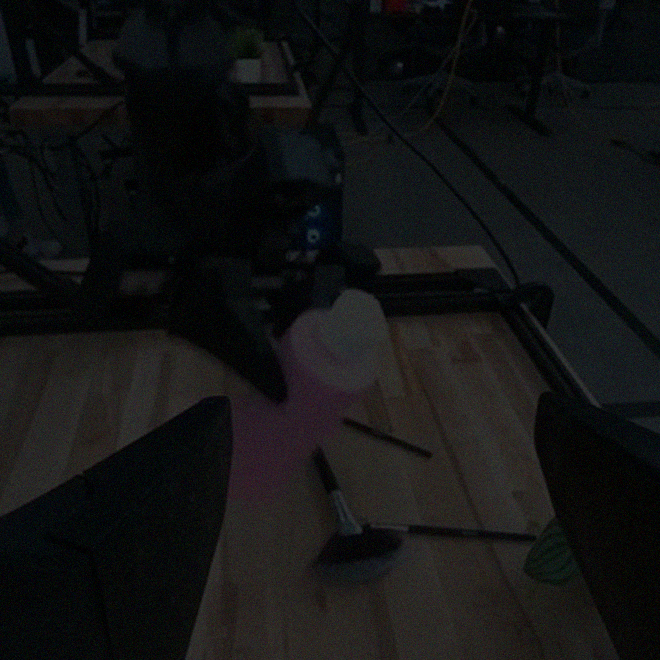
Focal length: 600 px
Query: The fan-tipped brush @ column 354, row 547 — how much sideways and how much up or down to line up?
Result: left: 0.1 in, down: 10.5 in
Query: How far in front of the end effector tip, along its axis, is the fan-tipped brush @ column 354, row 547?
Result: approximately 10.9 in
